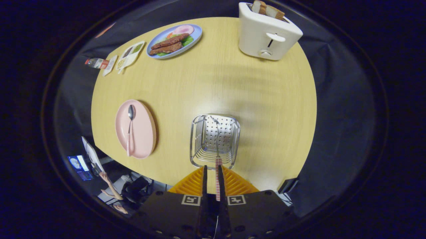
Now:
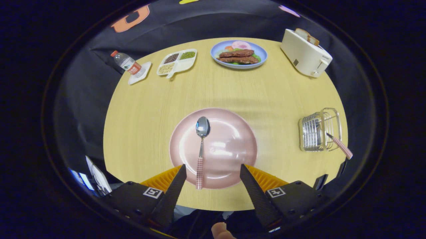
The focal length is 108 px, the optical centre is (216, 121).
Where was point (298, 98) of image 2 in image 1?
[220, 86]
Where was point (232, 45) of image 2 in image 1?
[173, 32]
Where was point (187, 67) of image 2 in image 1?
[131, 61]
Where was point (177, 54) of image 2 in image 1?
[131, 48]
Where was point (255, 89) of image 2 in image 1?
[170, 78]
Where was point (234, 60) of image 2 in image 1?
[159, 51]
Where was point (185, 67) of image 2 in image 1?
[130, 62]
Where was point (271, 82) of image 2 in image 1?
[190, 69]
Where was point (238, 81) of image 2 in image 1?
[159, 72]
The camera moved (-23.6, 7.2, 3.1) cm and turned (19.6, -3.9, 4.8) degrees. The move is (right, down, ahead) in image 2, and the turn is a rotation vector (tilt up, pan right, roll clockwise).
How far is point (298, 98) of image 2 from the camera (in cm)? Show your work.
In image 1: (220, 86)
Lens distortion: too large to triangulate
Depth: about 25.4 cm
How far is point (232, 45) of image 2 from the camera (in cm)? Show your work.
In image 1: (173, 32)
Lens distortion: too large to triangulate
Depth: about 32.5 cm
